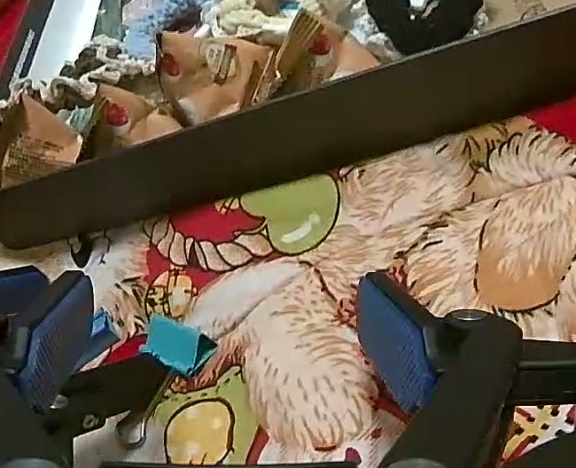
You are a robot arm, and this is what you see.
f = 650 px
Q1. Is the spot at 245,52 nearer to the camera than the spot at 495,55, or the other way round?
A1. spot at 495,55

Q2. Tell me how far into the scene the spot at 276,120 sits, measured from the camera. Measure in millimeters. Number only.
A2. 224

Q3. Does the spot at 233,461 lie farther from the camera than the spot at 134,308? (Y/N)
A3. N.

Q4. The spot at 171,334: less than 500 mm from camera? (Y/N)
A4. Y.

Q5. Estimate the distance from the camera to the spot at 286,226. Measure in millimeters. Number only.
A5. 239

